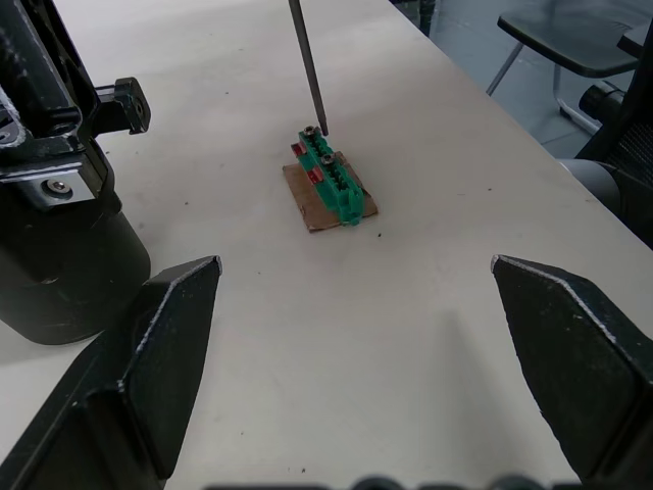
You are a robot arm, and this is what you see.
Length of the straight line joining the surface at column 306, row 167 and the surface at column 385, row 169 in mm? Use a full sentence.
The Euclidean distance from the surface at column 306, row 167 to the surface at column 385, row 169 measures 34 mm.
Which is the more distant of the surface at column 409, row 75 and the surface at column 52, row 344? Use a full sentence.
When the surface at column 409, row 75 and the surface at column 52, row 344 are compared by camera distance, the farther is the surface at column 409, row 75.
The surface at column 385, row 169 is how far from the camera in mm? Use a full sentence.
The distance between the lens and the surface at column 385, row 169 is 170 mm.
Along the viewing direction, how far away is the surface at column 391, row 232 in mm? Use a full sentence.
The z-distance from the camera to the surface at column 391, row 232 is 148 mm.
